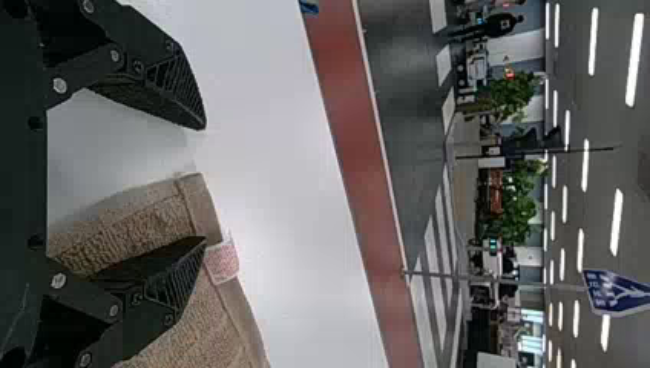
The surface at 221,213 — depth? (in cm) 21.7 cm
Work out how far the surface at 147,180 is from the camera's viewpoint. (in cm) 17.4 cm
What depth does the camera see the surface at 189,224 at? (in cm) 18.5 cm
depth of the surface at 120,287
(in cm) 12.4 cm
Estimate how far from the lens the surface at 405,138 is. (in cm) 384.8 cm
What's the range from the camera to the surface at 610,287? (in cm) 257.0 cm
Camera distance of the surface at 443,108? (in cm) 633.7 cm
